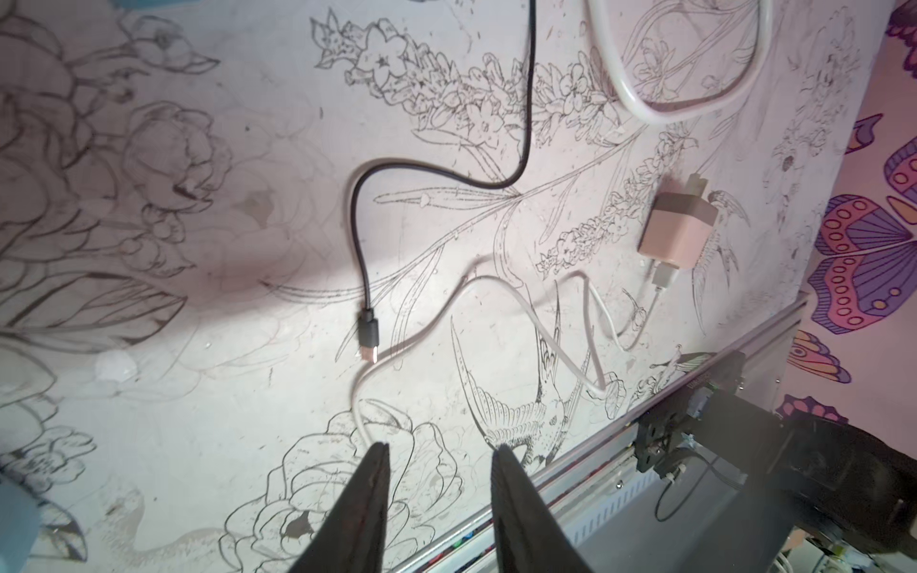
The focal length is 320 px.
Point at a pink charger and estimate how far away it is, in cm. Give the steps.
Pixel: (677, 230)
Edges: (653, 208), (711, 231)
Apparent span = sqrt((711 - 653)^2 + (231 - 208)^2) = 62 px
Physical span ≈ 4.2 cm
Distance = focal length * physical span / apparent span = 320 * 4.2 / 62 = 21.7 cm
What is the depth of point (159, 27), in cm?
9.6
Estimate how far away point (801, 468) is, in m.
0.269
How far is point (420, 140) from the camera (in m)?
0.142
